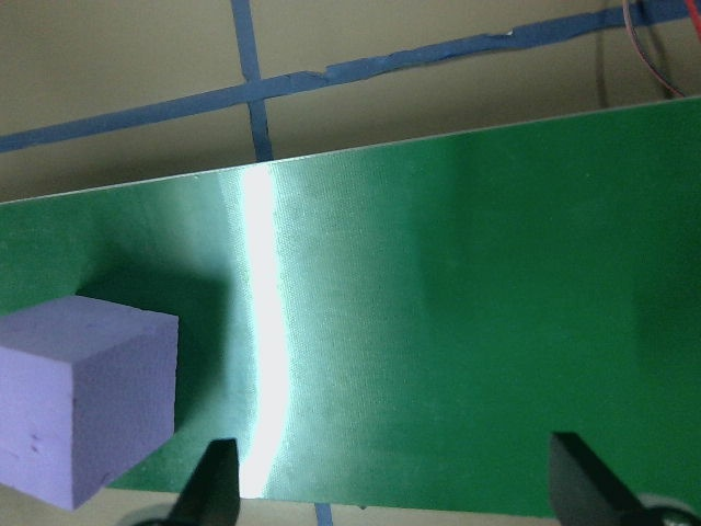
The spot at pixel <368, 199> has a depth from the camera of 191 millimeters.
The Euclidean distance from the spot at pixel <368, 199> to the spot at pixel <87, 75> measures 211 millimeters.
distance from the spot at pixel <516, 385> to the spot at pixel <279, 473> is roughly 112 millimeters
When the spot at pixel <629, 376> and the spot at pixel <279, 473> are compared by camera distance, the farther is the spot at pixel <279, 473>.
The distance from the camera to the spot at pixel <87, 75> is 295 millimeters.
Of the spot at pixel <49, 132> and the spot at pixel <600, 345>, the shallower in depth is the spot at pixel <600, 345>.
